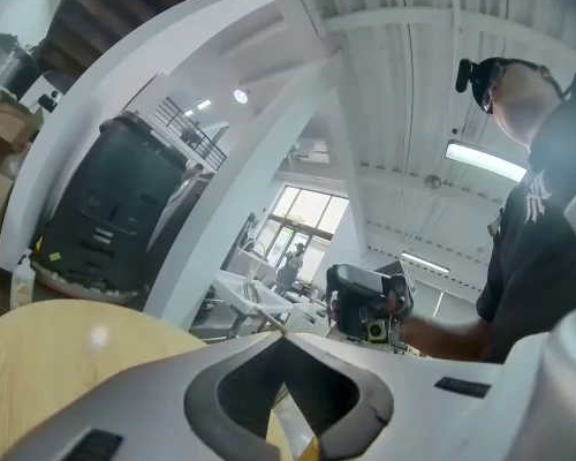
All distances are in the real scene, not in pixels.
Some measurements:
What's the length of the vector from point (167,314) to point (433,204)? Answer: Approximately 3262 mm.
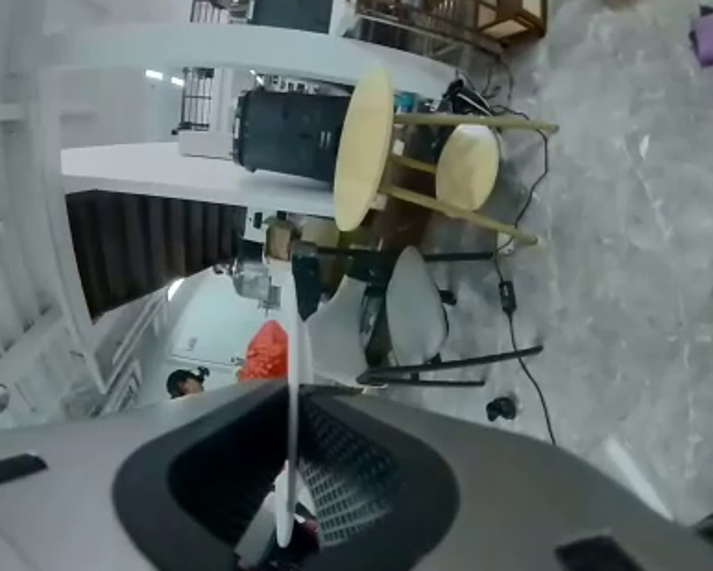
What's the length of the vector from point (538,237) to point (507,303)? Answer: Approximately 267 mm.
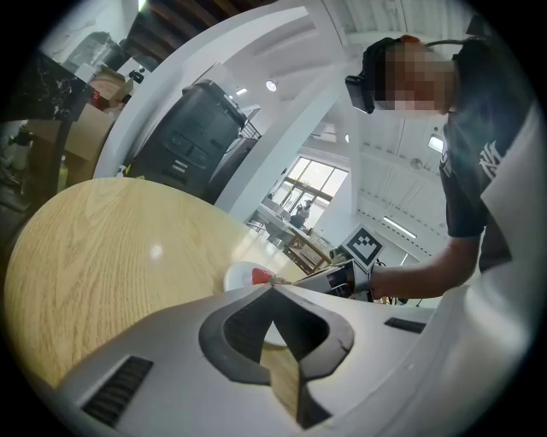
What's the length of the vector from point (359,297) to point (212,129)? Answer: Approximately 1082 mm.
